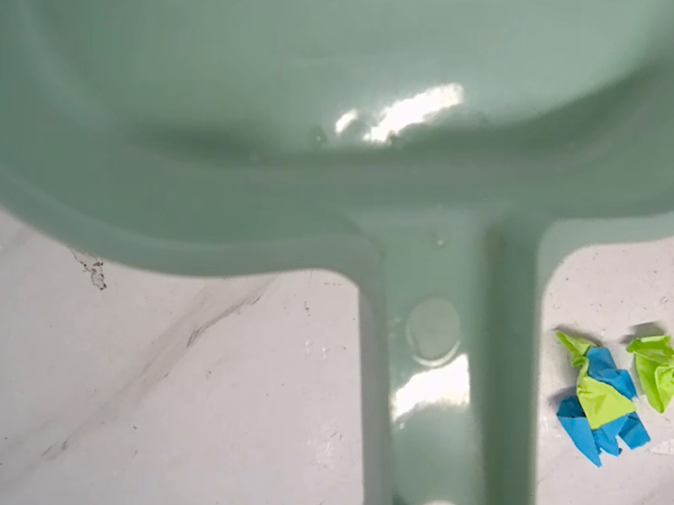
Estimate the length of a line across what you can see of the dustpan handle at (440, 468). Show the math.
True size ≈ 2.7 cm
Edge pixels: (364, 467), (533, 471)
Size in the image = √((533 - 364)² + (471 - 467)²) = 169 px
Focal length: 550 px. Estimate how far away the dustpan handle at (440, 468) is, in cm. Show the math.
Depth = focal length · true size / size in the image = 550 · 2.7 / 169 = 8.8 cm
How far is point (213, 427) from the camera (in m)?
0.317
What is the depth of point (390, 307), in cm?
8.5
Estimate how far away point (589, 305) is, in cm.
29.9
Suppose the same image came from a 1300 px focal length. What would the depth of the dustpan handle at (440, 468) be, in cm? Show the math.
Depth = focal length · true size / size in the image = 1300 · 2.7 / 169 = 20.8 cm
